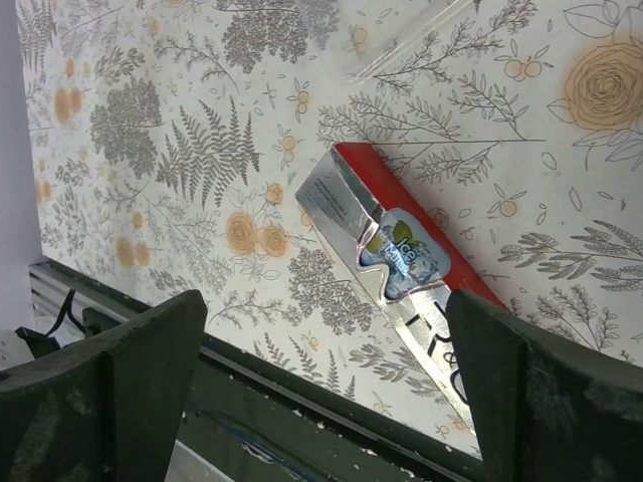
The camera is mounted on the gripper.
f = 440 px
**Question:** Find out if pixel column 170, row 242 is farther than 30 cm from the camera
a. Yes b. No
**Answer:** a. Yes

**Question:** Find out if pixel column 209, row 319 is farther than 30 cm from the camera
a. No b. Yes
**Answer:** b. Yes

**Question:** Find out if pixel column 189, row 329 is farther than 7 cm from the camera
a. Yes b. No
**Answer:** a. Yes

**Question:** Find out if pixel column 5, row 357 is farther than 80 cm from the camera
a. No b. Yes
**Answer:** a. No

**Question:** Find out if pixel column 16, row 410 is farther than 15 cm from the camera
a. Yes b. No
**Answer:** b. No

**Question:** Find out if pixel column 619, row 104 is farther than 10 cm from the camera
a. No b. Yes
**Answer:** b. Yes

